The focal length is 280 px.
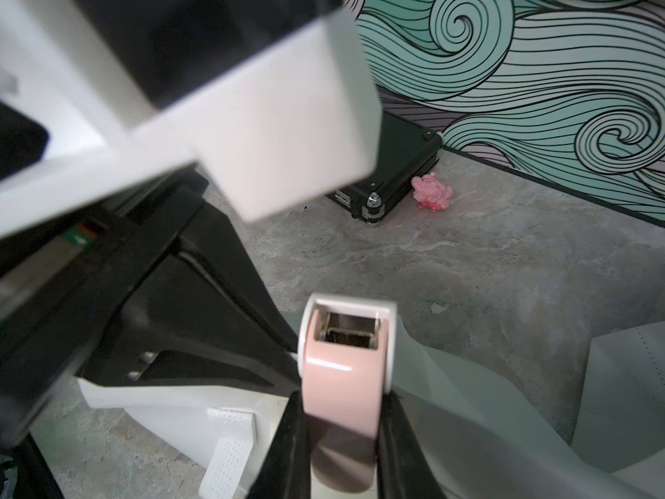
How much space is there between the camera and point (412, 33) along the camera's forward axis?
52.3 centimetres

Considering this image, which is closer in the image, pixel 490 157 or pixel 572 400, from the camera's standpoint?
pixel 572 400

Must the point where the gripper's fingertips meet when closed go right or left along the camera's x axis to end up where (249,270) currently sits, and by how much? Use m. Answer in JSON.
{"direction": "left", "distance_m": 0.037}

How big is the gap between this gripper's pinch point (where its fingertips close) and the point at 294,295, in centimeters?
31.3

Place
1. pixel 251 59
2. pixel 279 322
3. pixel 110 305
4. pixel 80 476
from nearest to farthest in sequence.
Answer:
1. pixel 251 59
2. pixel 110 305
3. pixel 279 322
4. pixel 80 476

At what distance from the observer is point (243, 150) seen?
0.042 metres

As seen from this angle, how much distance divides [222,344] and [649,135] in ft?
2.022

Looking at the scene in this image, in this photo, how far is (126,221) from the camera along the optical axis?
0.085 meters

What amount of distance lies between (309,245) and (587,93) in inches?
18.94

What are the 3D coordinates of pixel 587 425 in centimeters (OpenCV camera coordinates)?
(28.0, 18.0, 30.0)

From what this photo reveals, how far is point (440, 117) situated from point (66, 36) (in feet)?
2.117

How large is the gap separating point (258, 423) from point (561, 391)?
35.6 centimetres

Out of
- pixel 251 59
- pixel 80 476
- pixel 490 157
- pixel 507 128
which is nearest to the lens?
pixel 251 59

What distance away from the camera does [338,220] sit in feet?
1.559

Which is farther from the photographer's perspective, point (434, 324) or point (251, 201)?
point (434, 324)

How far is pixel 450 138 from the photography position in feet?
1.926

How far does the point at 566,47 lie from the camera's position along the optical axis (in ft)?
1.317

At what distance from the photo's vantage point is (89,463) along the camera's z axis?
1.031ft

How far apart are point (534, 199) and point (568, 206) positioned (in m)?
0.053

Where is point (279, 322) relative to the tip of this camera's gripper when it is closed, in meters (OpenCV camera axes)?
(-0.026, -0.021, 0.024)

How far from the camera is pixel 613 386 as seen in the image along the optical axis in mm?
318

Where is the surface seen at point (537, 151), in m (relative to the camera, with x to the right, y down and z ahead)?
(0.376, -0.168, 0.500)

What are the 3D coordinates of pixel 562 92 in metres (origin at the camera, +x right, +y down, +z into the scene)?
(0.366, -0.234, 0.432)

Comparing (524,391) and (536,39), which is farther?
(536,39)

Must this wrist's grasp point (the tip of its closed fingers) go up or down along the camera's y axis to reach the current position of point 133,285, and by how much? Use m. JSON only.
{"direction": "up", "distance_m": 0.041}

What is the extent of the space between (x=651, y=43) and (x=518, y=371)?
0.433 meters

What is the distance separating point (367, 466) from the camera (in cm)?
9.0
